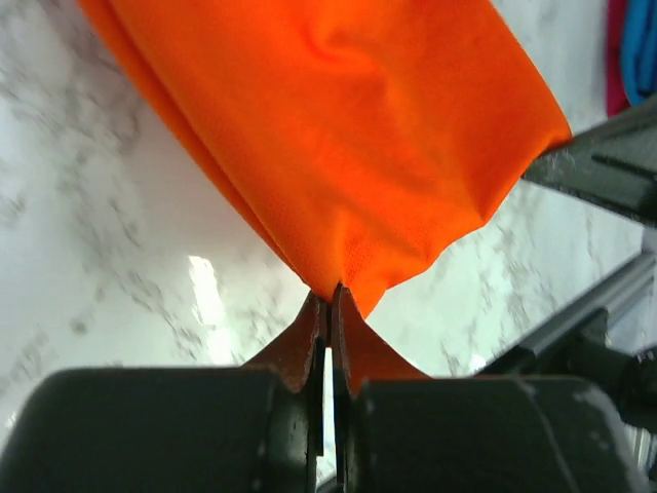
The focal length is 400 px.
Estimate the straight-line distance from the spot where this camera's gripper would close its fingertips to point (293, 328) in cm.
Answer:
4.6

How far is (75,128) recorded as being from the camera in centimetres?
15.5

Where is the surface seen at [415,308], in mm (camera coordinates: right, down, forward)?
(61, 45, 300)

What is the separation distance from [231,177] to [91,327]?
9.6 cm

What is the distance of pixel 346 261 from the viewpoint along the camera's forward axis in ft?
0.50

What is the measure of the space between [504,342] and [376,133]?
0.941ft

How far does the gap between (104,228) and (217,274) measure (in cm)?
5.5

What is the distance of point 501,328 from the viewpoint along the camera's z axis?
1.259ft

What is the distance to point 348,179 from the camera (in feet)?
0.59

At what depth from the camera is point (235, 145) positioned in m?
0.14

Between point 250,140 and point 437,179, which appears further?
point 437,179

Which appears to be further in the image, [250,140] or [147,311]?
[147,311]

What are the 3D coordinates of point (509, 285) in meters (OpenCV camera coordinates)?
(0.166, 0.035, 0.378)

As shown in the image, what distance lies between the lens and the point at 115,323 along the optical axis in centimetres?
17.7

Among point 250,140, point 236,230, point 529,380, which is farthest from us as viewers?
point 236,230

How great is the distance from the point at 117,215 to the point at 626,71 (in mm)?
455

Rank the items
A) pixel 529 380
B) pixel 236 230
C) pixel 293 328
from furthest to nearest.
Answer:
pixel 236 230, pixel 293 328, pixel 529 380

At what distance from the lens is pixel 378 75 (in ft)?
0.66

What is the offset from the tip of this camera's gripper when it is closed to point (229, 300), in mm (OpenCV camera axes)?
(-52, 8, 59)

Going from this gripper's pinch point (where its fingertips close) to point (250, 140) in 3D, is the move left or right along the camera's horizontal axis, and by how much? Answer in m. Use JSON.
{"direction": "left", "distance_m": 0.028}

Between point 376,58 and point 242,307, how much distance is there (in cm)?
14.7

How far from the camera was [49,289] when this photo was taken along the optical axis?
160mm

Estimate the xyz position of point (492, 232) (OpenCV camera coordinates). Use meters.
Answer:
(0.136, -0.013, 0.344)

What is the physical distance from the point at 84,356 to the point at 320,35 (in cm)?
17.9

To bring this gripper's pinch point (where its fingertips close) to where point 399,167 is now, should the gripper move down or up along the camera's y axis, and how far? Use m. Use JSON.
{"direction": "up", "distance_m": 0.058}

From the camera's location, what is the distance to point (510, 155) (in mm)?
217

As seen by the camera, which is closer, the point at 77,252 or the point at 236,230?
the point at 77,252
